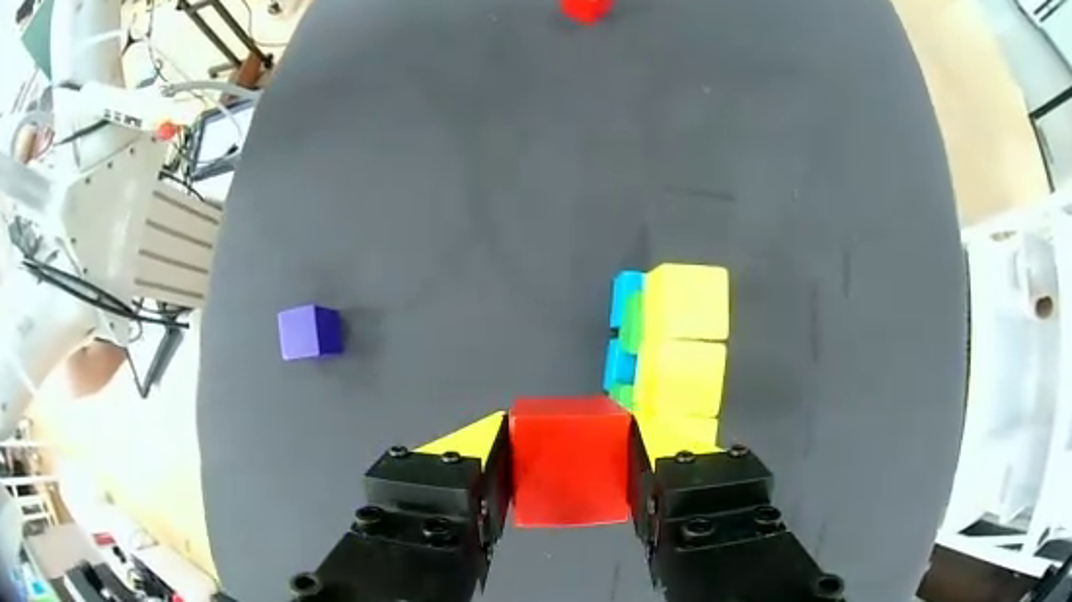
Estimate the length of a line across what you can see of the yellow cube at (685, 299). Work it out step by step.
Real span ≈ 2.9 cm
Edge pixels: (685, 265), (685, 338)
Apparent span = 338 − 265 = 73 px
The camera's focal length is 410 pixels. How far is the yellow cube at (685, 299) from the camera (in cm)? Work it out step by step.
Distance from the camera = focal length × real span ÷ apparent span = 410 × 2.9 ÷ 73 = 16.3 cm
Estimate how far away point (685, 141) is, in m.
0.271
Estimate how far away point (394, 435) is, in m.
0.222
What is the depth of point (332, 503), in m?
0.208
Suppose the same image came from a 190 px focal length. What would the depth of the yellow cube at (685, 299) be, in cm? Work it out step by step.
Distance from the camera = focal length × real span ÷ apparent span = 190 × 2.9 ÷ 73 = 7.5 cm
